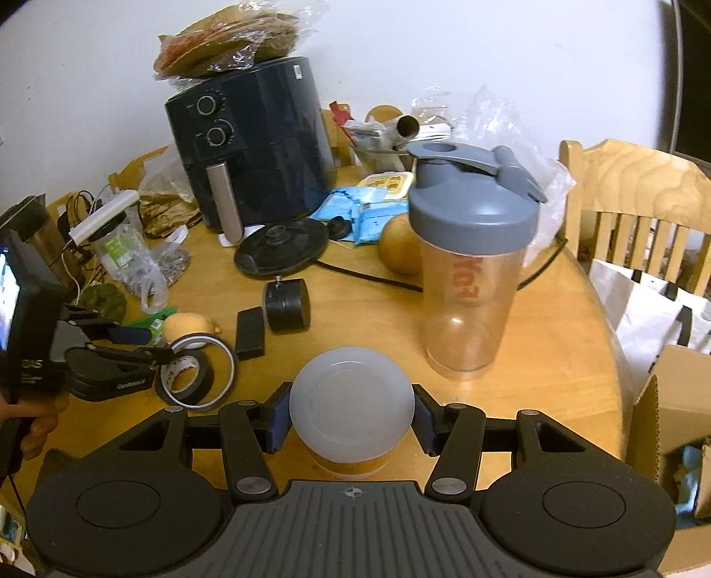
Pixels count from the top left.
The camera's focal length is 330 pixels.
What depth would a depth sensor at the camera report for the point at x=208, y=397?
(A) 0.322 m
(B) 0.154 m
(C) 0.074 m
(A)
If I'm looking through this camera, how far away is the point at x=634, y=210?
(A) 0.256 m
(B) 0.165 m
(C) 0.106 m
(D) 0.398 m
(D)
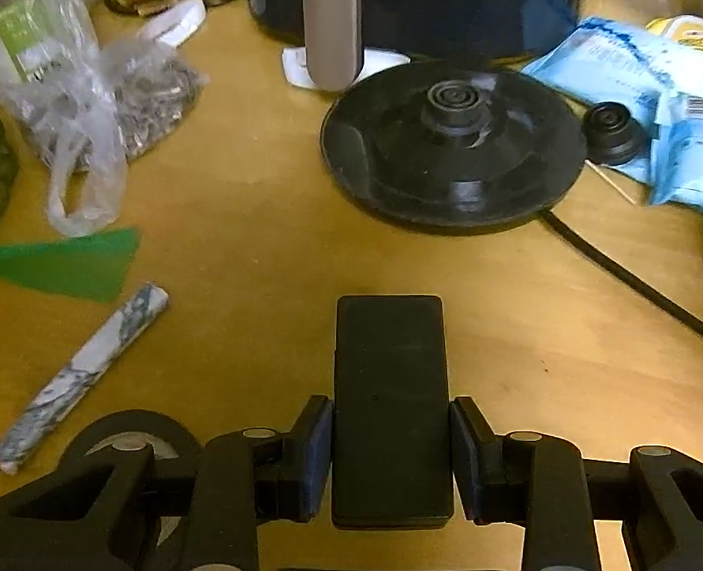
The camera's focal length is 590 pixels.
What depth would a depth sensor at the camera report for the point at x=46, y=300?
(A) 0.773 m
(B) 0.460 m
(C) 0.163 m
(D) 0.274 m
(D)
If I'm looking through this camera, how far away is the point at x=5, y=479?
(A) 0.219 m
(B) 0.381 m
(A)
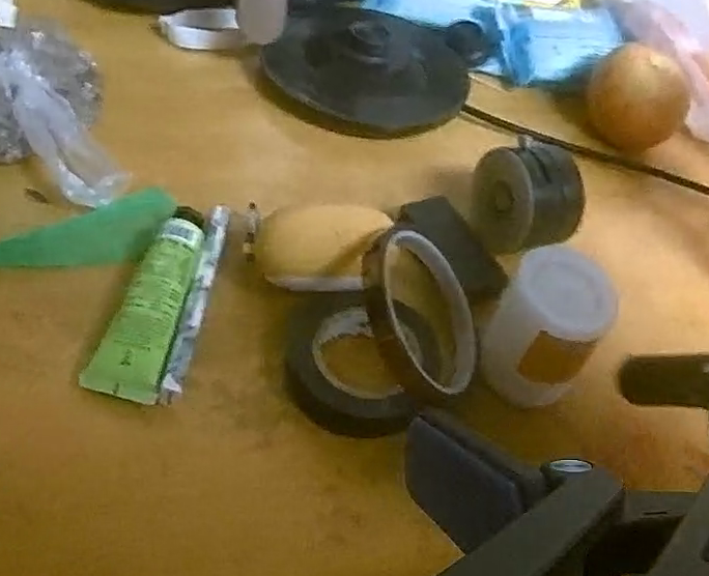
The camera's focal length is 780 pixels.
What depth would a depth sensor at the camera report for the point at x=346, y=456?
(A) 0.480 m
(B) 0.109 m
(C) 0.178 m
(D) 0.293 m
(D)
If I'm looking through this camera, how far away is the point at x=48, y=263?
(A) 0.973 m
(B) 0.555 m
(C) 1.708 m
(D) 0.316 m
(D)
